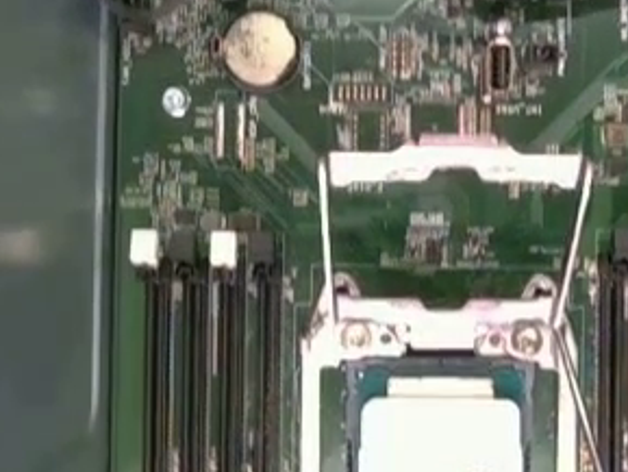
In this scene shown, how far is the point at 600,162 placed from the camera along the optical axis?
235mm

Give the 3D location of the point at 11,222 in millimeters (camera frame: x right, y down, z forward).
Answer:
(-63, -3, 187)

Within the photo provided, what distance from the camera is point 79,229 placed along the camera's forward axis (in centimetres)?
22.9

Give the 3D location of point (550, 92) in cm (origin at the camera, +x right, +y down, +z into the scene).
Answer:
(6.7, -4.0, 23.6)

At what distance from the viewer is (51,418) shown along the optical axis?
214mm

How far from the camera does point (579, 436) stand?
0.775 ft

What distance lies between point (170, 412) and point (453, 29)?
0.133 m

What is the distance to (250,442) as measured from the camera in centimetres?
24.5

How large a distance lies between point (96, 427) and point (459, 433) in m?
0.098

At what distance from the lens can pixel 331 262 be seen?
24.2cm

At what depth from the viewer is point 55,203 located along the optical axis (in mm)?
212

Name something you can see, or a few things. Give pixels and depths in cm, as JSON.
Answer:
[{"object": "thin lever", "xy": [589, 455], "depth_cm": 23.6}, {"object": "motherboard socket", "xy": [337, 436], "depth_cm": 24.2}, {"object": "cpu", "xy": [440, 464], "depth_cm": 23.3}]

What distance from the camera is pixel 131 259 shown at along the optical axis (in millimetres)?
228

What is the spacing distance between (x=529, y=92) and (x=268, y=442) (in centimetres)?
12.1

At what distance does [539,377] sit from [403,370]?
0.125 ft
